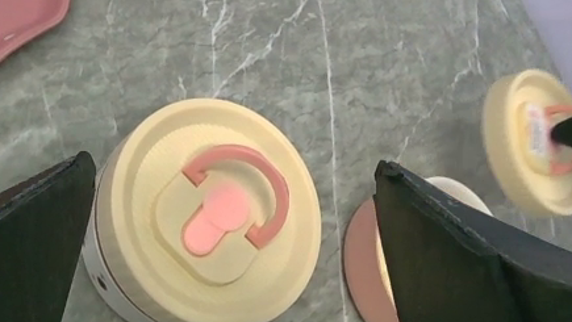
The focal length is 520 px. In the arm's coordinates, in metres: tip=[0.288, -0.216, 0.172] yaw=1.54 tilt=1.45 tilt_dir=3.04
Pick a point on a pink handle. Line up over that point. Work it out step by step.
Pink handle: pixel (259, 235)
Going straight down, the gripper lands at: (124, 247)
Offset right in the picture: about 0.066 m
Offset up in the picture: about 0.016 m
Picture right, in the arm's axes = (cos(yaw), sin(yaw)) = (cos(1.54), sin(1.54)) = (0.031, 1.000)
Picture up, in the arm's axes = (-sin(yaw), cos(yaw)) = (-1.000, 0.031)
Move = offset right * picture right + offset up * picture up = 0.066 * (0.031, 1.000) + 0.016 * (-1.000, 0.031) = (-0.014, 0.066) m
Goal = tip + move = (0.288, -0.216) + (-0.014, 0.066) = (0.274, -0.150) m
Distance to move = sqrt((-0.014)^2 + 0.066^2) = 0.067 m
Lined up to begin with (within 0.02 m)? 0.067 >= 0.02, so no
